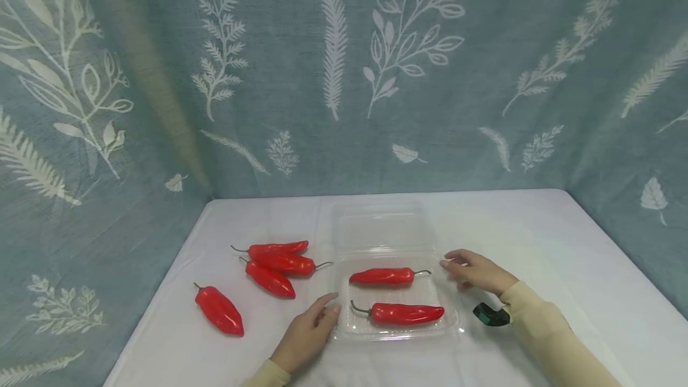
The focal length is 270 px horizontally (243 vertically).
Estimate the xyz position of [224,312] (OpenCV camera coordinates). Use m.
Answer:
(-0.236, 0.238, 0.476)

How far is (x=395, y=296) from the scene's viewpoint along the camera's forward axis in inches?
20.48

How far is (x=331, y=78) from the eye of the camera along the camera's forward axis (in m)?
0.497

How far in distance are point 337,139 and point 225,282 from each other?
0.409 meters

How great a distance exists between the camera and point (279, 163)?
25.77 inches

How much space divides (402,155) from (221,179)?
0.476 meters

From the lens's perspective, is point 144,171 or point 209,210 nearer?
point 144,171

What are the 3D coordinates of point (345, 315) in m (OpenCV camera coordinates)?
(-0.020, 0.252, 0.492)

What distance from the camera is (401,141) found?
0.626 metres

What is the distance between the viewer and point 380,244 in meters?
0.591

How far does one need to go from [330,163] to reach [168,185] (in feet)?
1.135

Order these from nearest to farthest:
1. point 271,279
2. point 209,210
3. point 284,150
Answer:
1. point 271,279
2. point 284,150
3. point 209,210

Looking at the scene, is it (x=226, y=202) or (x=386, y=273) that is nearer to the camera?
(x=386, y=273)

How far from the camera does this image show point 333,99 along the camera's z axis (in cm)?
52.4

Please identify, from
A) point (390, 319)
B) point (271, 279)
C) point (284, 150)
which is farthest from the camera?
point (284, 150)

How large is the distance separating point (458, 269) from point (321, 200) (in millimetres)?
389

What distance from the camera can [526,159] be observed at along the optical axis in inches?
26.41

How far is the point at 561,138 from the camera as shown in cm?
62.4

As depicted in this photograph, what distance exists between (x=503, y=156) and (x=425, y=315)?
0.464m

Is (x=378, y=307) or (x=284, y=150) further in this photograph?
(x=284, y=150)

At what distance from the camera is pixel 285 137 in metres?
0.600

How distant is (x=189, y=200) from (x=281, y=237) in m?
0.248

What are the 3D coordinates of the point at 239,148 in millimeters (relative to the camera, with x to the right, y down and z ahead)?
(-273, -114, 622)
